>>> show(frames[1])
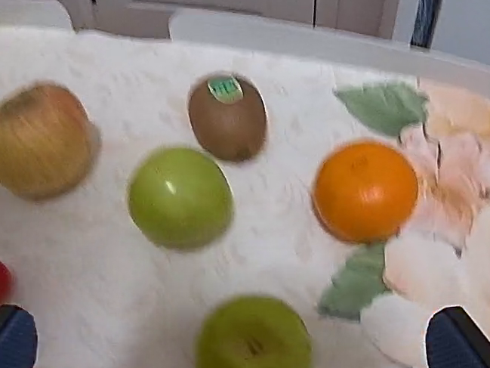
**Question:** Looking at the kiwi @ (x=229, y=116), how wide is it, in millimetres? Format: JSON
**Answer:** {"answer_mm": 47}

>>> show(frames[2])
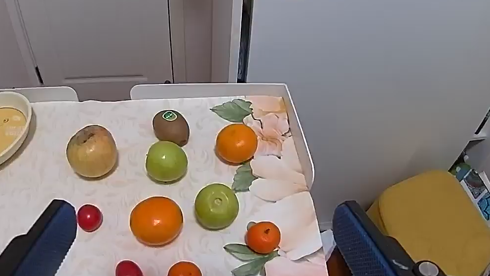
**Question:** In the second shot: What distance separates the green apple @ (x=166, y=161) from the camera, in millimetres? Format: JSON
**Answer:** {"answer_mm": 376}

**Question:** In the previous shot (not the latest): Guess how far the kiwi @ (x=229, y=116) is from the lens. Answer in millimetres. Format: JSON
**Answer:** {"answer_mm": 277}

